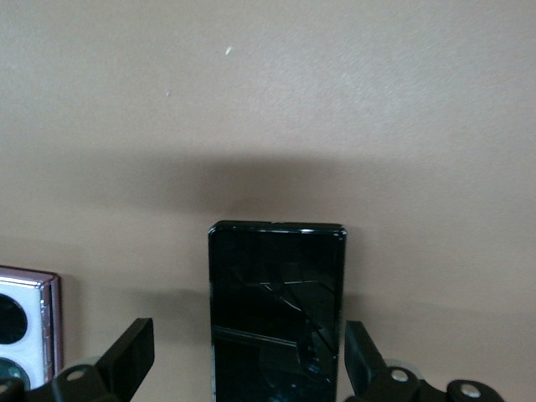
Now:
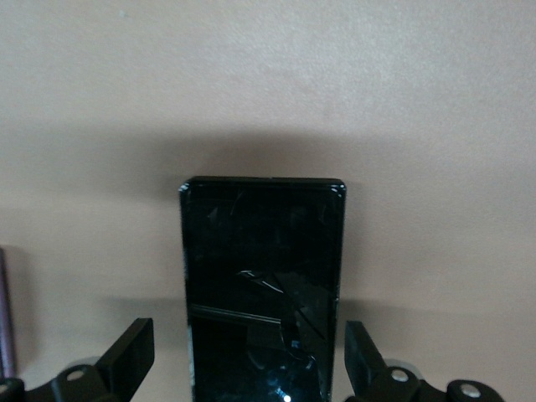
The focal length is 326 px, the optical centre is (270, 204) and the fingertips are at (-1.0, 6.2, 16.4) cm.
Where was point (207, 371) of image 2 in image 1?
[227, 387]
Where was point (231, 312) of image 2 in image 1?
[249, 334]
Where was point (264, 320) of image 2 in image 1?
[280, 343]
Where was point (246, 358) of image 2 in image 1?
[261, 377]
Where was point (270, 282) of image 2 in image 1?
[288, 299]
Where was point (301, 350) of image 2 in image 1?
[319, 374]
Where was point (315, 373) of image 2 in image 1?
[323, 391]
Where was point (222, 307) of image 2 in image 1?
[241, 329]
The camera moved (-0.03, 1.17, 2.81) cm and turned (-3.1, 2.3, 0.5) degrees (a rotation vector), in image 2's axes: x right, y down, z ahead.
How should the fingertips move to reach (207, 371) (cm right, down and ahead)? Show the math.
In image 1: (227, 387)
Lens distortion: small, but the parallax is too slight for a reliable depth
Depth ≈ 15.6 cm
Right of the camera = (x - centre x) × depth / focal length = (207 - 270) × 15.6 / 326 = -3.0 cm
Down from the camera = (y - centre y) × depth / focal length = (371 - 204) × 15.6 / 326 = 8.0 cm
From the fingertips = (right, down, depth) - fingertips = (-3.0, 8.0, 15.6) - (-1.0, 6.2, 16.4) = (-2.0, 1.8, -0.8) cm
Would the fingertips close on that exact spot? maybe
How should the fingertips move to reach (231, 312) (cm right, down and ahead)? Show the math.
In image 1: (249, 334)
Lens distortion: small
Without the rotation = (249, 334) rotated by (3.1, -2.3, -0.5) degrees = (237, 315)
Shift in x = 237 - 231 = 6 px, too small to triangulate
Depth ≈ 14.8 cm
Right of the camera = (x - centre x) × depth / focal length = (231 - 270) × 14.8 / 326 = -1.8 cm
Down from the camera = (y - centre y) × depth / focal length = (312 - 204) × 14.8 / 326 = 4.9 cm
From the fingertips = (right, down, depth) - fingertips = (-1.8, 4.9, 14.8) - (-1.0, 6.2, 16.4) = (-0.8, -1.3, -1.6) cm
Would the fingertips close on that exact spot? maybe
